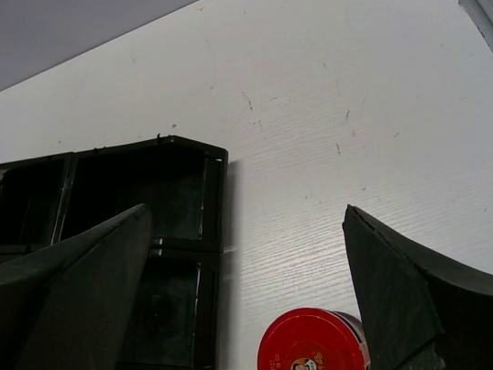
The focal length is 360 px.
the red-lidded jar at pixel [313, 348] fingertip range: 12 centimetres
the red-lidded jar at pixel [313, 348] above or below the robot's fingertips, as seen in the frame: below
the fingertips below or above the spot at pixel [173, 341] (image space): above
